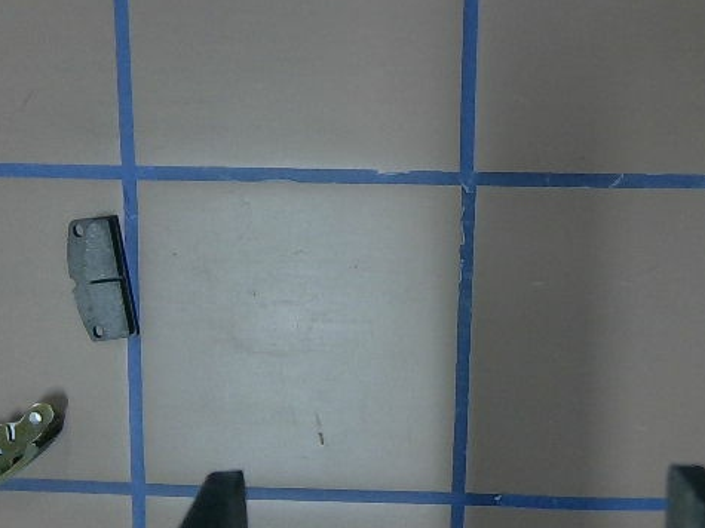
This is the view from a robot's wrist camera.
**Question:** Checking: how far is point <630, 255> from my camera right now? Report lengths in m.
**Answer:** 0.473 meters

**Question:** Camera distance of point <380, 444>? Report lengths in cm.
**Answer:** 51.5 centimeters

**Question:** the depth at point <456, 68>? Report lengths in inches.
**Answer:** 18.2 inches

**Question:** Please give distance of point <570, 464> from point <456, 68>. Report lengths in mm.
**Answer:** 299 millimeters

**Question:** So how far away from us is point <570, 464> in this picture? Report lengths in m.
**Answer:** 0.505 meters

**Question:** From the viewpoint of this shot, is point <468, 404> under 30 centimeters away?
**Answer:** no

